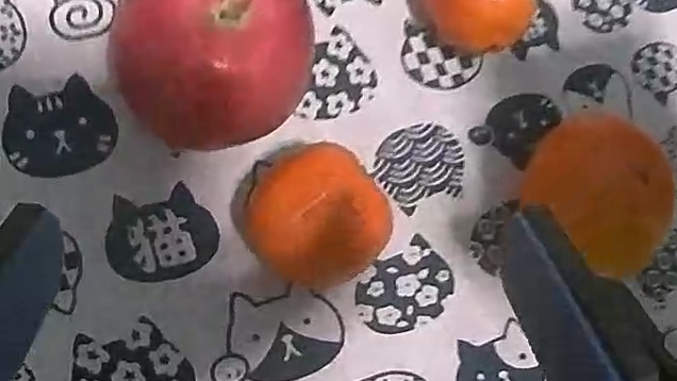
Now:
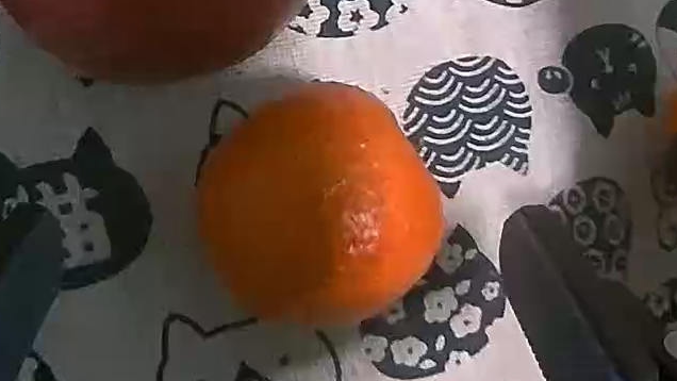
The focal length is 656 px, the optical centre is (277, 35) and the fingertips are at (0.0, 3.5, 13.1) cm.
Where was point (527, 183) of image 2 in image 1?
[463, 205]
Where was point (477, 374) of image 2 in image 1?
[437, 331]
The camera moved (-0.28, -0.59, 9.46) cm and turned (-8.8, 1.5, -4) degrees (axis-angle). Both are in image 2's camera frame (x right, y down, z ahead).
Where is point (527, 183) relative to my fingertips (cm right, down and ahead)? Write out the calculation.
In image 1: (463, 205)
Lens distortion: large, but it has little effect on this depth
Corrected for the turn = (463, 205) rotated by (8.8, -1.5, 4) degrees = (431, 112)
Disparity in x = 431 - 527 = -96 px
Pixels from centre = 431 - 277 = 154 px
Depth = (focal length * move right - pixels from centre * move ahead) / disparity = (656 * (-0.28) - 154 * 9.46) / (-96) = (-183.68 - 1456.84) / (-96) = -1640.52 / (-96) = 17.1 cm
Right of the camera ~ 7.0 cm
Down from the camera ~ 4.2 cm
Offset = (right, down, depth) - fingertips = (7.0, 4.2, 17.1) - (0.0, 3.5, 13.1) = (7.0, 0.7, 4.0) cm
Between the fingers? no
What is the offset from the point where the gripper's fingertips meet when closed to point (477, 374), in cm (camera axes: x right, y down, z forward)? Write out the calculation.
In image 1: (437, 331)
Lens distortion: large, but it has little effect on this depth
Corrected for the turn = (437, 331) rotated by (8.8, -1.5, 4) degrees = (394, 225)
Disparity in y = 225 - 374 = -149 px
Pixels from centre = 225 - 35 = 190 px
Depth = (focal length * move down - pixels from centre * move ahead) / disparity = (656 * (-0.59) - 190 * 9.46) / (-149) = (-387.04 - 1797.4) / (-149) = -2184.44 / (-149) = 14.7 cm
Right of the camera ~ 5.1 cm
Down from the camera ~ 8.7 cm
Offset = (right, down, depth) - fingertips = (5.1, 8.7, 14.7) - (0.0, 3.5, 13.1) = (5.1, 5.2, 1.6) cm
Between the fingers? no
